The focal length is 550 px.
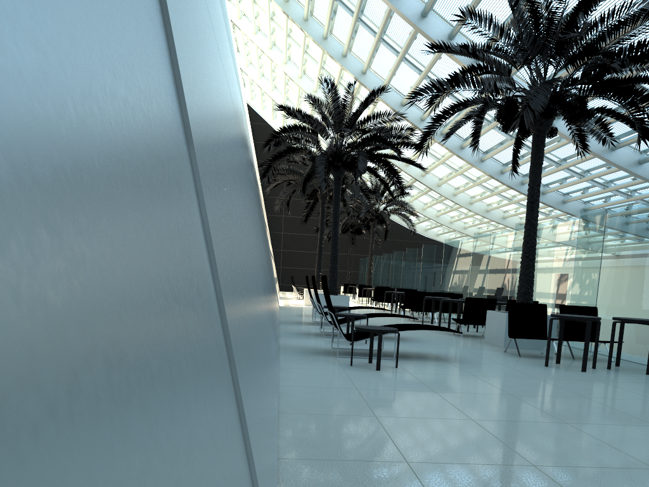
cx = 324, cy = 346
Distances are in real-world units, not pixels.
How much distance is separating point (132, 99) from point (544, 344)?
1044 centimetres

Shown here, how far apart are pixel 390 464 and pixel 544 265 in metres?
10.6

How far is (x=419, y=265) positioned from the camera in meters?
23.9

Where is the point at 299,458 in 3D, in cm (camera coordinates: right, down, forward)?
(-15, 69, 340)

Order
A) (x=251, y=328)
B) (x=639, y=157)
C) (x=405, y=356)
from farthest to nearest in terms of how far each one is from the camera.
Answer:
(x=639, y=157) → (x=405, y=356) → (x=251, y=328)

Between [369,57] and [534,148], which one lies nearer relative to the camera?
[534,148]

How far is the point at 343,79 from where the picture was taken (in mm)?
24165

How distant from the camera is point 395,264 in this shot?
89.0ft

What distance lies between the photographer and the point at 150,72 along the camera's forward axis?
1.32 meters

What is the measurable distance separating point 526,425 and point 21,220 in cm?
456

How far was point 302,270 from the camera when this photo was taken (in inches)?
1597

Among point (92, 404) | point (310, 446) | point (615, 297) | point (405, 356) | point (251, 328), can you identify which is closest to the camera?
point (92, 404)

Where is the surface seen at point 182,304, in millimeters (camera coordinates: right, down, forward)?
(-312, -93, 1210)

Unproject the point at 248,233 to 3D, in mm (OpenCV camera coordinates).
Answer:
(-646, -959, 4675)

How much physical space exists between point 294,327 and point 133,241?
1131cm

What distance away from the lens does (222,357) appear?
172cm

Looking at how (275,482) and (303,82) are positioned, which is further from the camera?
(303,82)

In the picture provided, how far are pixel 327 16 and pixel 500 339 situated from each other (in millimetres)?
14605

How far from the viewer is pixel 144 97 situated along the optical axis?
1.19 m

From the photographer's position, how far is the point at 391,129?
15.0 meters

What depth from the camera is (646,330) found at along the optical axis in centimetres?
898

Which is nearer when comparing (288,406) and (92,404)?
(92,404)

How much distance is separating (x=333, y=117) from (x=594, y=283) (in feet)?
26.6
